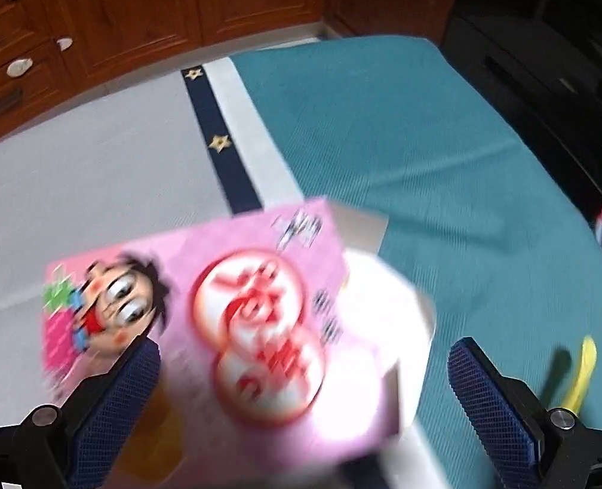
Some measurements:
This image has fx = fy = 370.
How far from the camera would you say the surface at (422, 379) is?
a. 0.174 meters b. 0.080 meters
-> a
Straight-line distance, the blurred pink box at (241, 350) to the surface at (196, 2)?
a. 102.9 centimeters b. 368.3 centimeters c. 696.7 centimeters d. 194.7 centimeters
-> a
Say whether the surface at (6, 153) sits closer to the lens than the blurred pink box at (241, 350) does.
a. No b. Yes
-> a
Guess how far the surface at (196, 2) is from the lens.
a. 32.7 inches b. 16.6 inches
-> a
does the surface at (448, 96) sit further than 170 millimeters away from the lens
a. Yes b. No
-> a
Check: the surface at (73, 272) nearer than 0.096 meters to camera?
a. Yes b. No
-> b
